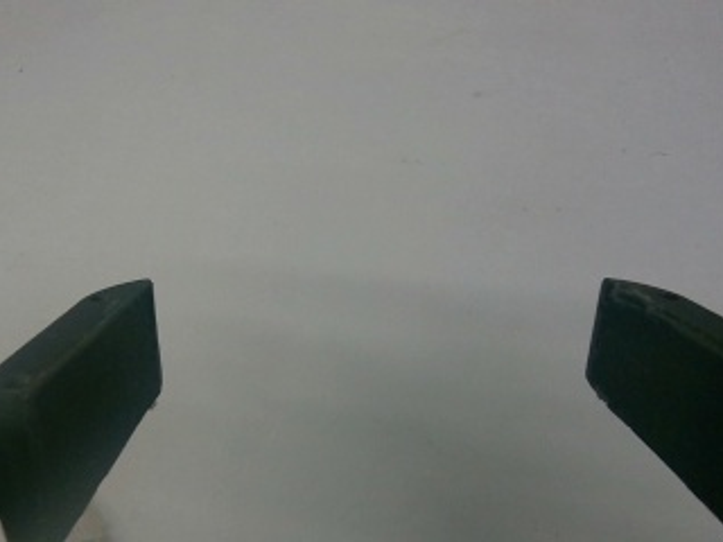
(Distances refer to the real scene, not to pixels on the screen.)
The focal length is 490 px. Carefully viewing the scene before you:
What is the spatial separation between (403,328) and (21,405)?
125 millimetres

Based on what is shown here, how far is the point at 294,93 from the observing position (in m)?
0.246

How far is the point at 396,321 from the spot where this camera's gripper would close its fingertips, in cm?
6.0

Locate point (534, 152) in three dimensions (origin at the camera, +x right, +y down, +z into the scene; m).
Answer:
(0.072, -0.049, 0.210)

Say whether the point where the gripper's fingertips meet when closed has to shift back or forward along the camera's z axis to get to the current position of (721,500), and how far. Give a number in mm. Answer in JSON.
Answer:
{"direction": "back", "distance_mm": 41}

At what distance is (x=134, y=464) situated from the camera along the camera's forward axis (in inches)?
5.81

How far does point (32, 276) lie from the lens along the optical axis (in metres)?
0.193

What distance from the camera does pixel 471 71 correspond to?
0.802 feet

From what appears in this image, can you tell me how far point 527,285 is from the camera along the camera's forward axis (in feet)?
0.573

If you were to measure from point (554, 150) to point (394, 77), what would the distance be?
0.087 meters

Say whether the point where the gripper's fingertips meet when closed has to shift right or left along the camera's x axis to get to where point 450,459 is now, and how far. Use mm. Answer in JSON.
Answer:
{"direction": "right", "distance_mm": 25}

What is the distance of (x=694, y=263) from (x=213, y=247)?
6.86 inches

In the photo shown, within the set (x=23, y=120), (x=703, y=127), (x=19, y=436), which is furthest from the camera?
(x=23, y=120)

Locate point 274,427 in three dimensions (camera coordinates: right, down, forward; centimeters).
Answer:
(-2.7, 4.9, 15.2)

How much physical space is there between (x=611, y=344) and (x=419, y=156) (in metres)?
0.139

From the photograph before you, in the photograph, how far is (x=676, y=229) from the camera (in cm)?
18.3

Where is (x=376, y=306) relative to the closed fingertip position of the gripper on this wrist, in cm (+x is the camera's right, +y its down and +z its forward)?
(0.4, 0.6, 6.2)

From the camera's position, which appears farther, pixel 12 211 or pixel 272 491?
pixel 12 211

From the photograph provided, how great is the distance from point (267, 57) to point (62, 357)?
0.241 metres

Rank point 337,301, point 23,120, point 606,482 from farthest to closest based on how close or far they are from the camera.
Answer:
point 23,120, point 337,301, point 606,482

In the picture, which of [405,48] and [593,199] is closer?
[593,199]

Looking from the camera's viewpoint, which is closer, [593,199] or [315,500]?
[315,500]

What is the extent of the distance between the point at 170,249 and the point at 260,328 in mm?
57

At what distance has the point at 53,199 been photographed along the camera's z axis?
21.7 cm

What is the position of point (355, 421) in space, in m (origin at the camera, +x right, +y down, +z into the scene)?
(-0.002, 0.046, 0.152)

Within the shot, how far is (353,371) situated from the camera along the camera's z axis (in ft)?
0.528

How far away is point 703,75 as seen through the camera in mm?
227
